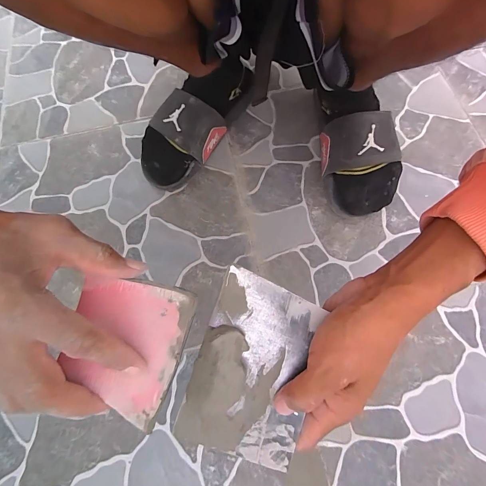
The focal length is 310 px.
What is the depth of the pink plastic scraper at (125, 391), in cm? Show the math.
Opposite edges: (182, 289), (134, 425)
Physical size ~ 10.3 cm
Size in the image = sqrt((182 - 134)**2 + (425 - 289)**2) = 144 px
Depth = focal length * physical size / size in the image = 310 * 10.3 / 144 = 22.2 cm
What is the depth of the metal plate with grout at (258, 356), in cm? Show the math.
Opposite edges: (283, 288), (228, 454)
Physical size ~ 13.4 cm
Size in the image = sqrt((283 - 228)**2 + (454 - 288)**2) = 175 px
Depth = focal length * physical size / size in the image = 310 * 13.4 / 175 = 23.7 cm
